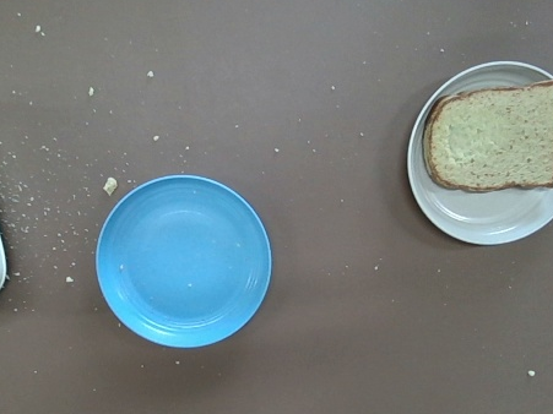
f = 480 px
Q: Would taping a card over the right half of the image leave the blue plate at pixel (183, 262) mostly uncovered?
A: yes
Q: Dragging the blue plate at pixel (183, 262) to the left in the image: away from the centre or toward the centre?
A: away from the centre
